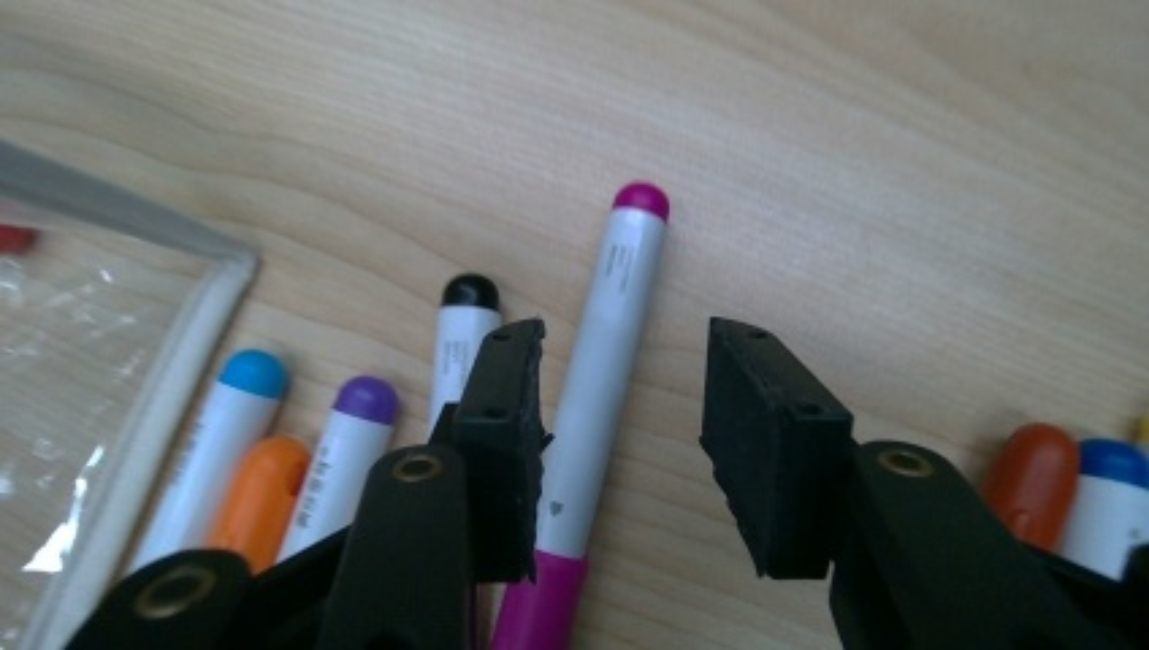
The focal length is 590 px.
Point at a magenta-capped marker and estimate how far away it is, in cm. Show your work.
Pixel: (597, 394)
Edges: (557, 412), (617, 427)
Size in the image = sqrt((617 - 557)^2 + (427 - 412)^2) = 62 px
Physical size ≈ 1.4 cm
Depth = focal length * physical size / size in the image = 590 * 1.4 / 62 = 13.3 cm
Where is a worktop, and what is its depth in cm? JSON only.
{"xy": [879, 177], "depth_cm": 15.4}
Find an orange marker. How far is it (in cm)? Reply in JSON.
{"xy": [256, 494], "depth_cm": 13.4}
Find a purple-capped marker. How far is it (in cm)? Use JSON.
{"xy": [353, 442], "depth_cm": 13.4}
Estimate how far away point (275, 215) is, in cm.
16.3
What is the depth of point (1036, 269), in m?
0.147
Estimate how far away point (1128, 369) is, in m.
0.141
